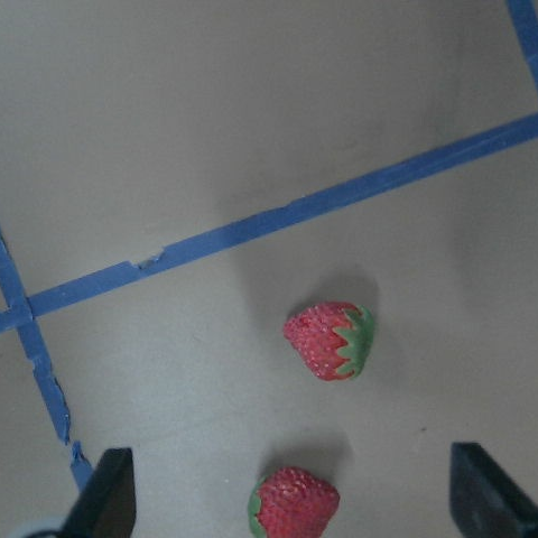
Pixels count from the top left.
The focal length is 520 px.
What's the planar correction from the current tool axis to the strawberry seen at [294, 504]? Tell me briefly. Go 5 mm to the right and 42 mm down.
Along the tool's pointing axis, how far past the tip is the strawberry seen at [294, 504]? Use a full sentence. The approach-axis offset between the TCP and the strawberry seen at [294, 504] is 46 mm.
